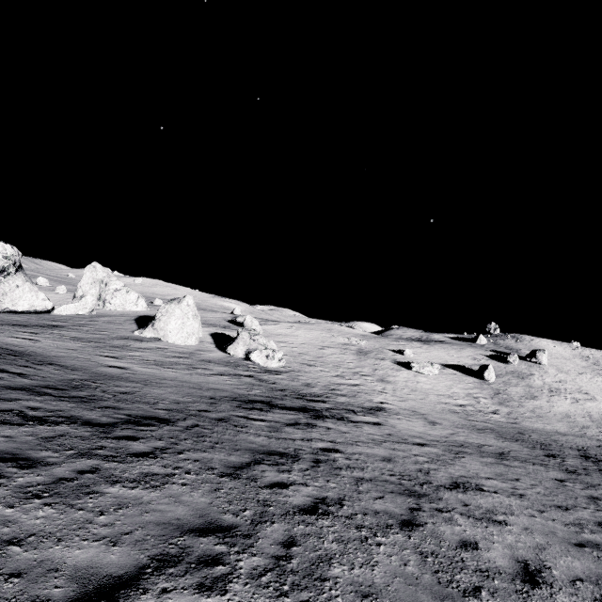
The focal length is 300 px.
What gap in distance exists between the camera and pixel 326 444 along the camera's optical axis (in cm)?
1094

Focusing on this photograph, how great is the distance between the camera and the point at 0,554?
3645 millimetres

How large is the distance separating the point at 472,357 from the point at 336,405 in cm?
3956

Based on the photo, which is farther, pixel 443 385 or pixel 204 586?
pixel 443 385

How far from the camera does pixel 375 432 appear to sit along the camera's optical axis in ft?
46.8

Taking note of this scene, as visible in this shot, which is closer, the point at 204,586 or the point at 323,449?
the point at 204,586

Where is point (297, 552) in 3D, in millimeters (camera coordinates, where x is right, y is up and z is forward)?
(-53, -4072, 4871)

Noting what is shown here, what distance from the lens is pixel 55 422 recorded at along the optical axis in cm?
782

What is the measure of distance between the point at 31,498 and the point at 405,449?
11.9m

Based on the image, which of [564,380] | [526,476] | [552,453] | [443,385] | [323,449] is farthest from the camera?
[564,380]

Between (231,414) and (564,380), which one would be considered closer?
(231,414)

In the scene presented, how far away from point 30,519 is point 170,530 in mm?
1930

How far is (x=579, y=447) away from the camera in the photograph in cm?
2108

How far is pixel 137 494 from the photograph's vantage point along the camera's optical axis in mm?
5496

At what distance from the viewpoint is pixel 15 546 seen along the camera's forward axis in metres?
3.80

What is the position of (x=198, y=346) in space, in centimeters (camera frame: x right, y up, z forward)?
(-967, -432, 2852)

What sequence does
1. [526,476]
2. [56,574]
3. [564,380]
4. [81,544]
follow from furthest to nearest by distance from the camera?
[564,380], [526,476], [81,544], [56,574]

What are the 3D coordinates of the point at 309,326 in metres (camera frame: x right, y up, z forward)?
(1.62, -4.69, 54.56)

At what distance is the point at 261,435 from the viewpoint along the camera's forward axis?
1045 cm

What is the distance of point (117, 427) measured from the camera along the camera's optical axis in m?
8.39

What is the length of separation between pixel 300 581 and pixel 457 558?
11.2 ft

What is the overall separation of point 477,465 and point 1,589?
14.2 meters

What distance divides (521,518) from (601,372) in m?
62.9
